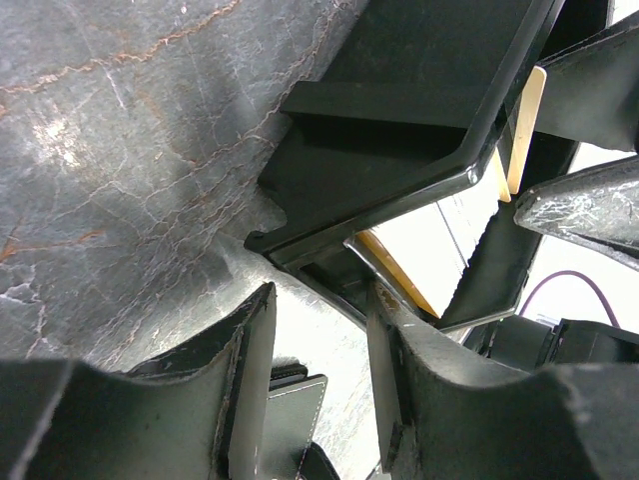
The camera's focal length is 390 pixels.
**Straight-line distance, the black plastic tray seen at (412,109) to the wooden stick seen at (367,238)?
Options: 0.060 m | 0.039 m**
0.039 m

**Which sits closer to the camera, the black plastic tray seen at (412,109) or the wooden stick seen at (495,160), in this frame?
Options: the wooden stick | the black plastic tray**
the black plastic tray

